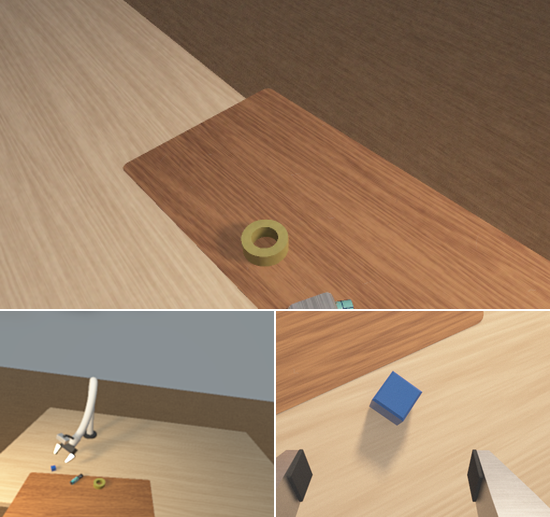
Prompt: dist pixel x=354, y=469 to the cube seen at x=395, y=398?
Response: They're about 5.1 centimetres apart.

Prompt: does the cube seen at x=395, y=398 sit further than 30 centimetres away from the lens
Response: no

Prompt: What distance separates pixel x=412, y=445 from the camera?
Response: I'd estimate 17.1 centimetres.

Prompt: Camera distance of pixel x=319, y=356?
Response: Close to 16.5 centimetres.

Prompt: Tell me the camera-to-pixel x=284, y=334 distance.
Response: It's roughly 16.2 centimetres from the lens.

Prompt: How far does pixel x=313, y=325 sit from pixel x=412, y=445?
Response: Around 10.3 centimetres, point to point.

